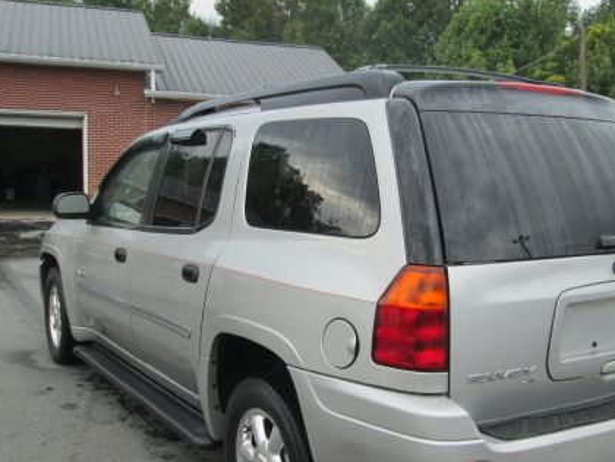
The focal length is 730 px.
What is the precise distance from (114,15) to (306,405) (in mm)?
22183

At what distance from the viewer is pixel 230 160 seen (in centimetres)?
340

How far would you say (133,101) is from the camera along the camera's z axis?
66.2ft

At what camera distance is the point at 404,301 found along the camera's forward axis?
231 cm

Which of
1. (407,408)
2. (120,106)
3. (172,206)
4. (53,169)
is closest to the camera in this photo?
(407,408)

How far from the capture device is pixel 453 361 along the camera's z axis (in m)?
2.29

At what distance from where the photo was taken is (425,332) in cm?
229

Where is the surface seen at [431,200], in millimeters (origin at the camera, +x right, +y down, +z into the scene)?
(407, -101, 2401)

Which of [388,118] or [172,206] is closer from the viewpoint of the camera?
[388,118]

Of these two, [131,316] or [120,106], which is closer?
[131,316]

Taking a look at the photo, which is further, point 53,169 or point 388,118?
point 53,169

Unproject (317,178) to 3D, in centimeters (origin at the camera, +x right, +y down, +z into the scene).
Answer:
(4, -20, 286)

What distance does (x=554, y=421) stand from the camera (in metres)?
2.43

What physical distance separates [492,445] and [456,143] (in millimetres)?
1025

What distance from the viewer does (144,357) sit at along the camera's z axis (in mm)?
4166

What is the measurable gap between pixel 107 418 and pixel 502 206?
10.0 feet

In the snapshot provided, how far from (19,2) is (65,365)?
1972 centimetres

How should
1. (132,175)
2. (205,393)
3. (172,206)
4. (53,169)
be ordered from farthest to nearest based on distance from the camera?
(53,169), (132,175), (172,206), (205,393)

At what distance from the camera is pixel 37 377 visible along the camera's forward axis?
5.47m

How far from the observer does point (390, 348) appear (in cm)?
233

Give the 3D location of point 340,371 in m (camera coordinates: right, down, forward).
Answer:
(0.11, 0.47, 2.45)

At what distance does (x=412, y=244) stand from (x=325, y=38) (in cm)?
6105

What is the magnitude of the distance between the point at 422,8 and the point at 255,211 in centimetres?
6554
